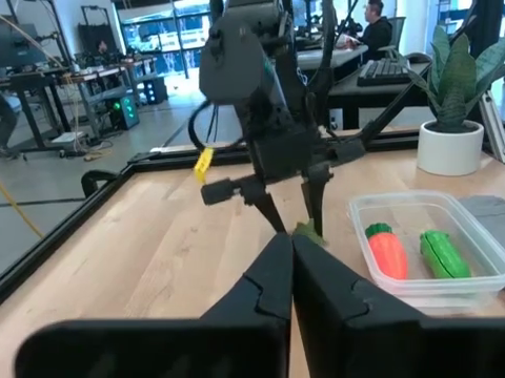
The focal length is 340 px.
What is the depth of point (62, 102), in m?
4.342
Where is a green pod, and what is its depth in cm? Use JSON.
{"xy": [449, 267], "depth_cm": 32.7}
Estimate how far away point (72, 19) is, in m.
4.190
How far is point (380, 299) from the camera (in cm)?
6.5
